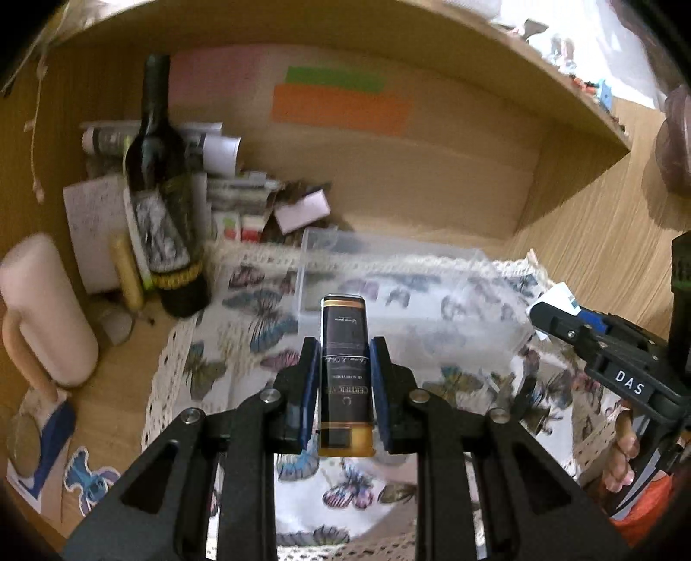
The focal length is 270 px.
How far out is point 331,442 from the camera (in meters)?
0.086

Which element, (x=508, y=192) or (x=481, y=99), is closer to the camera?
(x=481, y=99)

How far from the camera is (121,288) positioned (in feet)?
0.838

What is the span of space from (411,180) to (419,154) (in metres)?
0.048

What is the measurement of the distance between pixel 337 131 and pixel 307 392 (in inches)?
14.94

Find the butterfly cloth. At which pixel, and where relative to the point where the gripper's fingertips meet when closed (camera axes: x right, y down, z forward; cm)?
[242,345], offset (-10.6, 3.4, 12.3)

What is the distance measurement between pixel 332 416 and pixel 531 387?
0.860 ft

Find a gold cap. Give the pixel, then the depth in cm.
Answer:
(361,441), 8.7 cm

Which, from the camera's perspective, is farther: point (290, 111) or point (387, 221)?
point (387, 221)

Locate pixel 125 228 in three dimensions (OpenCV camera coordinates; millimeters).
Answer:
(-260, -59, 229)

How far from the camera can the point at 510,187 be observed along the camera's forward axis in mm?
445

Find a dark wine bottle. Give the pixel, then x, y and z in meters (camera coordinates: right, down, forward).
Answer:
(161,202), at (-0.169, -0.070, 0.193)

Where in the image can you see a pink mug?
(41, 311)

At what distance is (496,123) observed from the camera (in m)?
0.363

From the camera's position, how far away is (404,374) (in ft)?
0.292

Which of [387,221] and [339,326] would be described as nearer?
[339,326]

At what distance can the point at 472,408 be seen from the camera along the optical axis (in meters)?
0.226

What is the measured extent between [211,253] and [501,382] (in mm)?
386

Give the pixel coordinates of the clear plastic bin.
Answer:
(406,284)

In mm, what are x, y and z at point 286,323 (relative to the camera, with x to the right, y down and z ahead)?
(-65, 49, 285)

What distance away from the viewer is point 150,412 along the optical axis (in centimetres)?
16.7

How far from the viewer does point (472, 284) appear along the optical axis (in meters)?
0.415
